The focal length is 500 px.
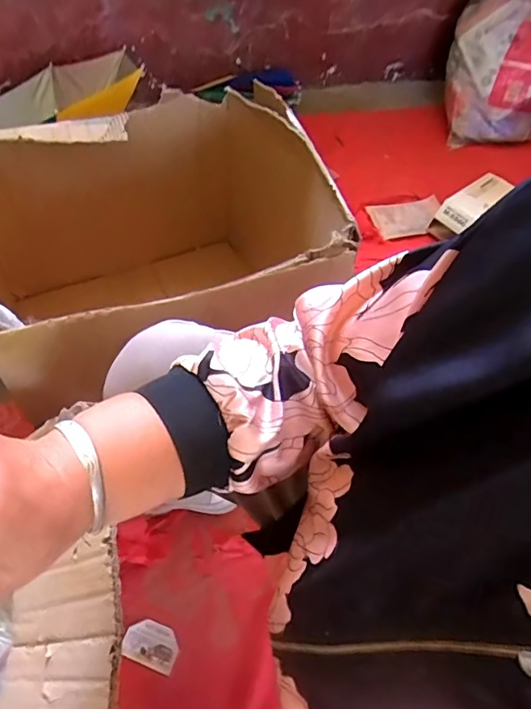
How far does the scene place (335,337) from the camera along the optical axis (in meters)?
0.318

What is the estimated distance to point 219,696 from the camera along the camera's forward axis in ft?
2.292

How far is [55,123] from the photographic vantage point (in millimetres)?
822

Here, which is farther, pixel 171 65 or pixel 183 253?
pixel 171 65

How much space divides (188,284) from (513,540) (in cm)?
93.9

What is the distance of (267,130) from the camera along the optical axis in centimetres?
83.9

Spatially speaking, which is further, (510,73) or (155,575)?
(510,73)

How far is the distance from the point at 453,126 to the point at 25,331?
140.0 centimetres

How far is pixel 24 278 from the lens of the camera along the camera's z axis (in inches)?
39.68

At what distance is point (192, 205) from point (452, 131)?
91.9cm

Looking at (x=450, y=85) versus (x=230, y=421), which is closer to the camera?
(x=230, y=421)

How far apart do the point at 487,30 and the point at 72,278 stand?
3.997 feet

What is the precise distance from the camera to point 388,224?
121.9cm

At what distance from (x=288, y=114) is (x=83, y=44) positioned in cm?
93.0

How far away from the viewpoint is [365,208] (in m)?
1.227

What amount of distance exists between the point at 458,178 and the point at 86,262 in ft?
3.422

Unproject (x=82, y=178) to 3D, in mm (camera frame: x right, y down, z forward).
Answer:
(-342, -328, 918)

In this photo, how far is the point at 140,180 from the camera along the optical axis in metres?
0.955

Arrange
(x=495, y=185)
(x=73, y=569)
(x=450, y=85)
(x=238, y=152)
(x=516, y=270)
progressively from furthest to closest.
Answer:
(x=450, y=85)
(x=495, y=185)
(x=238, y=152)
(x=73, y=569)
(x=516, y=270)

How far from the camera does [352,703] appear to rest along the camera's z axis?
26.2 cm

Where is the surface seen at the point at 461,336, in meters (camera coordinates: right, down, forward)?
(0.083, -0.008, 0.217)

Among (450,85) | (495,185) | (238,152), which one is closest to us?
(238,152)

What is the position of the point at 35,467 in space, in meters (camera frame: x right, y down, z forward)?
(-0.111, 0.055, 0.237)
